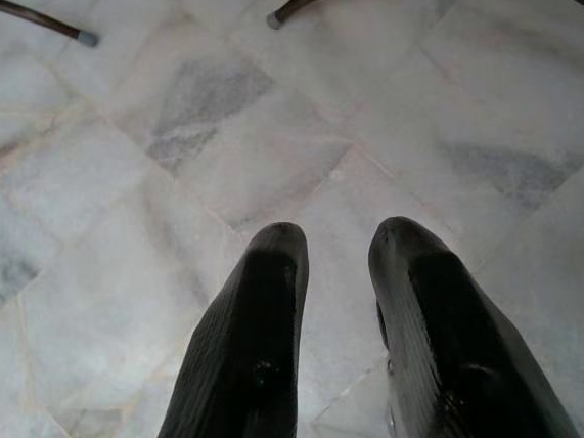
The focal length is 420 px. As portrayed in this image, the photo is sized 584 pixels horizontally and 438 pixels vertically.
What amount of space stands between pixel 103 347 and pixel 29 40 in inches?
25.54

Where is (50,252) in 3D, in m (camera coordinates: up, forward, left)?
(-0.062, 0.797, 0.452)

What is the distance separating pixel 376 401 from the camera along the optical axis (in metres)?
0.641

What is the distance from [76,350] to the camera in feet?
2.498

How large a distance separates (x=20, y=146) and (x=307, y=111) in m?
0.587

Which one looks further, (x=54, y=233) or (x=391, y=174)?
(x=54, y=233)

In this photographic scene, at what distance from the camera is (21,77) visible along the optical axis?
86.9 centimetres

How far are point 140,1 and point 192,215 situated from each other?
46.7 centimetres

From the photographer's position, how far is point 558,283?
1.998 feet

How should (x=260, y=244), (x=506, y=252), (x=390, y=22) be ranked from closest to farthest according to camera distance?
1. (x=260, y=244)
2. (x=506, y=252)
3. (x=390, y=22)

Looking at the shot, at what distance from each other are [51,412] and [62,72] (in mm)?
650

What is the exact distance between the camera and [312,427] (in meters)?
0.658

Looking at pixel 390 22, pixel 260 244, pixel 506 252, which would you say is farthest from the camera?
pixel 390 22

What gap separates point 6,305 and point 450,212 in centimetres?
81.9

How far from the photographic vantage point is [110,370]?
743 mm

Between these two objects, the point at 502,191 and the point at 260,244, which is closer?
the point at 260,244

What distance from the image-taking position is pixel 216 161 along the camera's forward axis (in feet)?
2.442

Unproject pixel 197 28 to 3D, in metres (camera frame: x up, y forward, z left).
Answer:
(0.372, 0.806, 0.183)

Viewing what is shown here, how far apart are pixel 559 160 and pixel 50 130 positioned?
93.3 cm

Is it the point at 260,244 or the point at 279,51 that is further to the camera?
the point at 279,51

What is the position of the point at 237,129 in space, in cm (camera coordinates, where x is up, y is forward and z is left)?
(16.0, 74.4, 9.6)

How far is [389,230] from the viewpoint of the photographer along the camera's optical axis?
9.2 cm

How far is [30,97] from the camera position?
2.824ft
